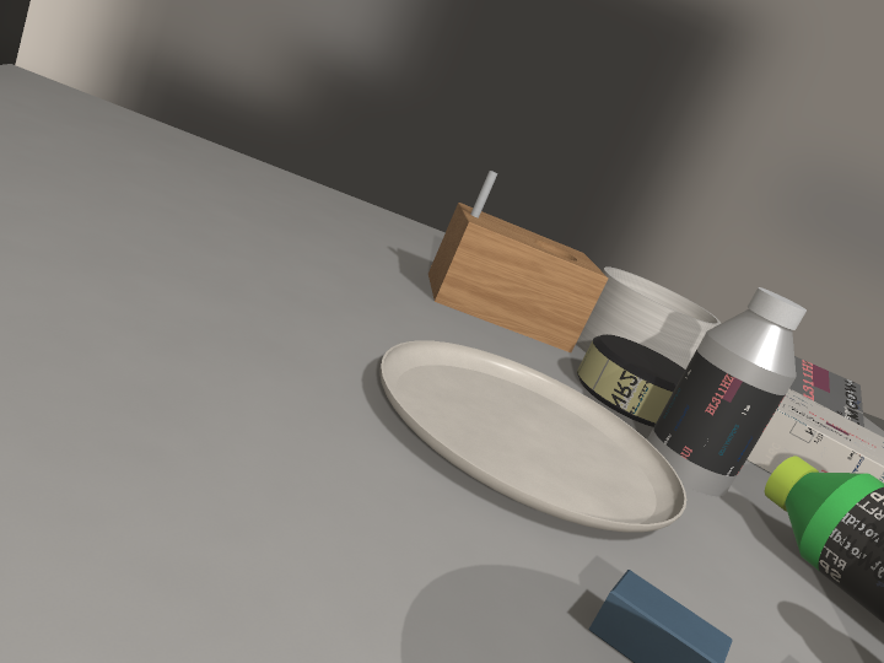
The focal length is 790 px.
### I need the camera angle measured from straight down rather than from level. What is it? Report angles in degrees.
73

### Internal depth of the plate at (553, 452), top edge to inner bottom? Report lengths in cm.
1

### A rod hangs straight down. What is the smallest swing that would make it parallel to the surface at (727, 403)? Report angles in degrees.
0

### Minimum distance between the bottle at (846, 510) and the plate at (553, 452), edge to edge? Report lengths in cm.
6

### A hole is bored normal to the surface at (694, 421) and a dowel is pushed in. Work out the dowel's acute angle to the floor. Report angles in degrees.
0

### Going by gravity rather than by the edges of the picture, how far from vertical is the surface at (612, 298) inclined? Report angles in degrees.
0

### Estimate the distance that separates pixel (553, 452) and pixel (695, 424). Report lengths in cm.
10

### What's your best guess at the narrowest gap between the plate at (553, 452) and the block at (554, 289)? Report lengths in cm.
12

